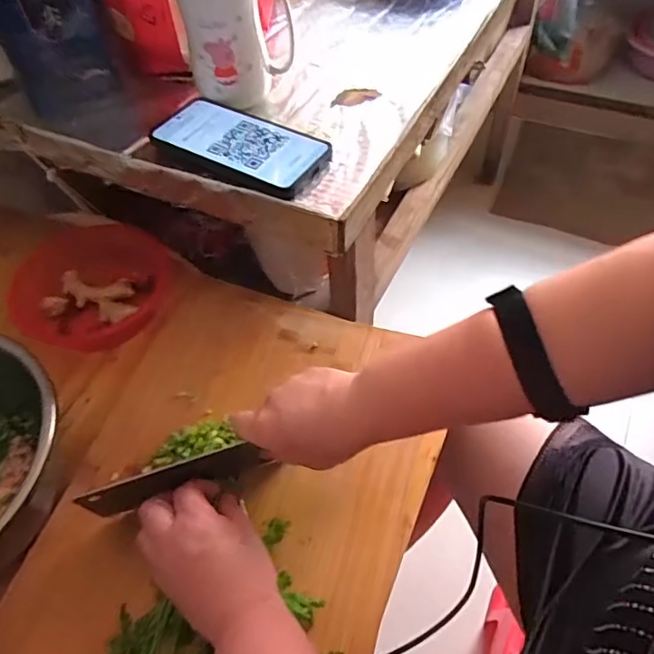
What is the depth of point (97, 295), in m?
0.618
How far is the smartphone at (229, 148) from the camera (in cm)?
49.6
